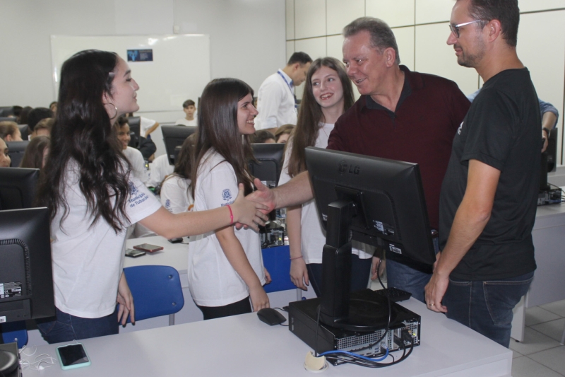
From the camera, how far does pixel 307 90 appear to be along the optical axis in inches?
97.7

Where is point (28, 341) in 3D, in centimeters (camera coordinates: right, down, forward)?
(-112, 67, 228)

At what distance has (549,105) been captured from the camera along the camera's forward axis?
3.56 m

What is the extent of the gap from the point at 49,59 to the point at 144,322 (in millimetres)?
7146

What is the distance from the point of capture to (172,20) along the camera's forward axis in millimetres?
8938

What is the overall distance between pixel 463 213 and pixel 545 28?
168 inches

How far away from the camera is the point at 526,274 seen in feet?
5.27

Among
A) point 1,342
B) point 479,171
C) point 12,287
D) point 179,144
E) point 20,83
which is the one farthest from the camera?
point 20,83

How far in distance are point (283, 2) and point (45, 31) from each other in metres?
4.16

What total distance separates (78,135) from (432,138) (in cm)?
125

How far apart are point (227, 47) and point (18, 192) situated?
316 inches

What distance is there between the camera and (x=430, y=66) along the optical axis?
625 centimetres

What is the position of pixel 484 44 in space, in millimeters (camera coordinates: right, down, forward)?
(612, -437, 1567)

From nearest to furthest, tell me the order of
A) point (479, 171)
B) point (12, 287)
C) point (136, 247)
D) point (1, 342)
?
point (12, 287) < point (479, 171) < point (1, 342) < point (136, 247)

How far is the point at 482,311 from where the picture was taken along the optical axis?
162 cm

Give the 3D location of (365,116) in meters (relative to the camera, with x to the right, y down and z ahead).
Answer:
(0.34, -0.29, 2.10)

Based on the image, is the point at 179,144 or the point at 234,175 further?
the point at 179,144

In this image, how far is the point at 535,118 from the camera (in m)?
1.54

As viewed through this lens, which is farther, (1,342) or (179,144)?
(179,144)

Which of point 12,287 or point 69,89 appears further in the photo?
point 69,89

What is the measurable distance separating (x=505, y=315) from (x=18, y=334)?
1844 millimetres

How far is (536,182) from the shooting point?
1596 mm

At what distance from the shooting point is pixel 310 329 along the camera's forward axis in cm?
142
